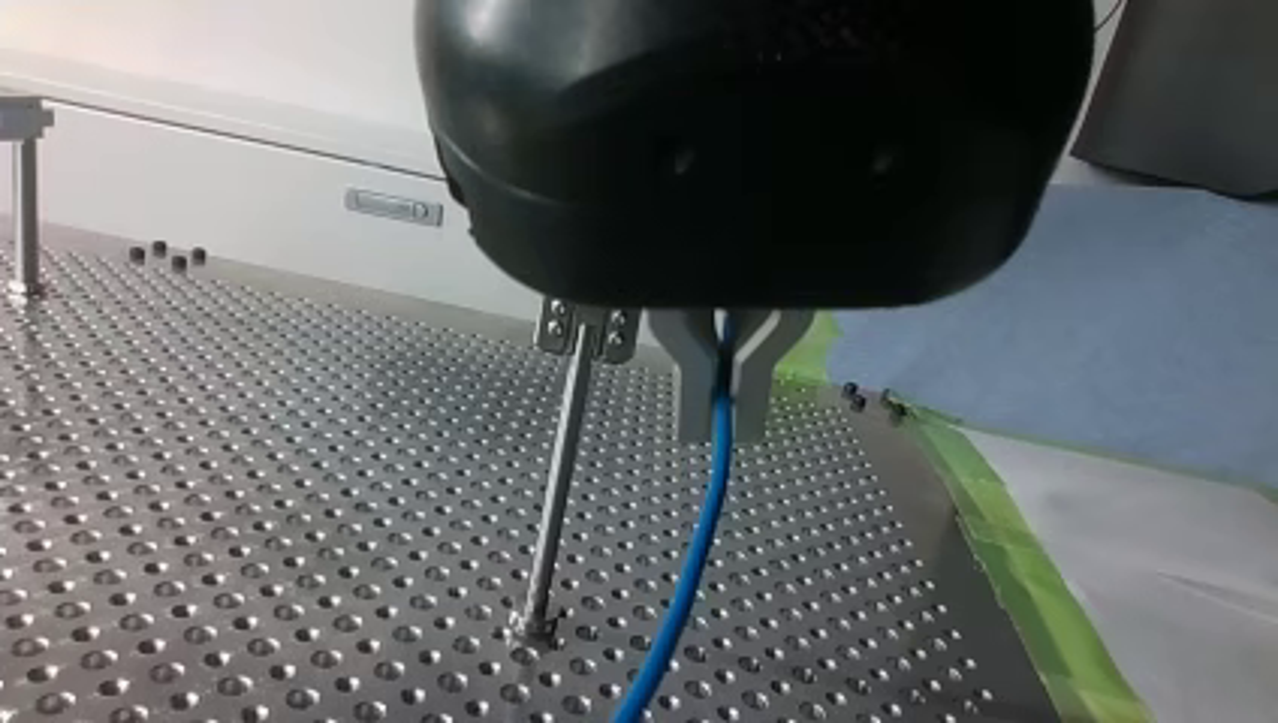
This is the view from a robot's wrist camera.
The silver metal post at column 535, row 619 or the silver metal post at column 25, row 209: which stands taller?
the silver metal post at column 535, row 619

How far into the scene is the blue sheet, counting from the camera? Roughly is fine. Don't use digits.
ninety-four centimetres

